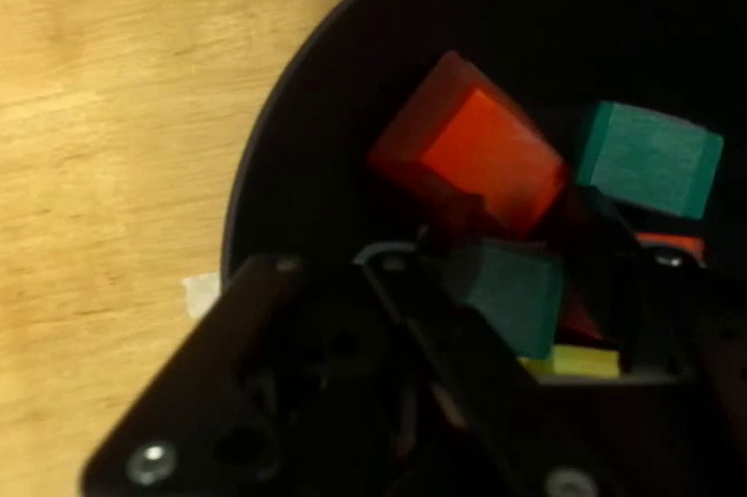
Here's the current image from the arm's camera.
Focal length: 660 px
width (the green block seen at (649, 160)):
35mm
